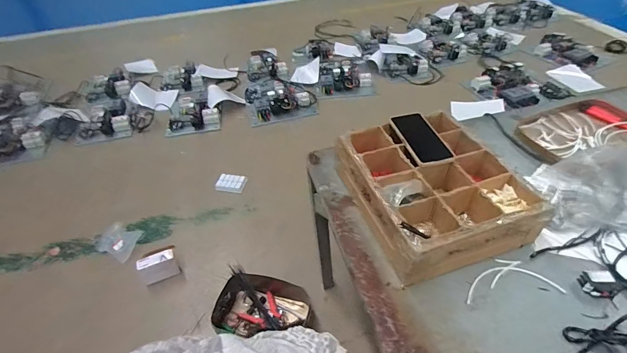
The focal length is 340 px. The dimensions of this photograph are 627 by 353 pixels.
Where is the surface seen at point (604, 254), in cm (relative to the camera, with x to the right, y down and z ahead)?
(53.4, 14.4, 63.3)

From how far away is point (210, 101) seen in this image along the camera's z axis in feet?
7.03

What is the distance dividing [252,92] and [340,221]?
1.74m

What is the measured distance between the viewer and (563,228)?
668 millimetres

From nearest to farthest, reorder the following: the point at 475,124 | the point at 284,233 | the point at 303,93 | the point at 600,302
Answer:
the point at 600,302
the point at 475,124
the point at 284,233
the point at 303,93

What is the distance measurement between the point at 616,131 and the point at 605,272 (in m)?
0.53

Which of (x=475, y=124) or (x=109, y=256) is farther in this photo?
(x=109, y=256)

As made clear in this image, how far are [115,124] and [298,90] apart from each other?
1133 millimetres

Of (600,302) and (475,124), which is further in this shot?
(475,124)

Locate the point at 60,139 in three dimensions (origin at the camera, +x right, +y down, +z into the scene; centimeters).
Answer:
(-141.0, -20.5, 191.8)

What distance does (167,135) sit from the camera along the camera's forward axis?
1.99 m

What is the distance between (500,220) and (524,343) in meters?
0.19

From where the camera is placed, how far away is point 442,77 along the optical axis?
247.7cm

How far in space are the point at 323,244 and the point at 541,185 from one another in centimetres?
65.4

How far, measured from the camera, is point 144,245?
4.564 feet

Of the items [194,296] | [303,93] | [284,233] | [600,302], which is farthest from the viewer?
[303,93]

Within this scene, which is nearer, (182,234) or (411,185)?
(411,185)

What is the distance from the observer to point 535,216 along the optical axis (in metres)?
0.60

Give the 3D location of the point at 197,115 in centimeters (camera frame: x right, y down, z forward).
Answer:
(-68.5, -36.2, 203.3)

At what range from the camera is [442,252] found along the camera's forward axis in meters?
0.57

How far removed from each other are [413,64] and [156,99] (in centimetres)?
179.3

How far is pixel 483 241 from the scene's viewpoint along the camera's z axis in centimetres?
59.8

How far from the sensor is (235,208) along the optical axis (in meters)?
1.57
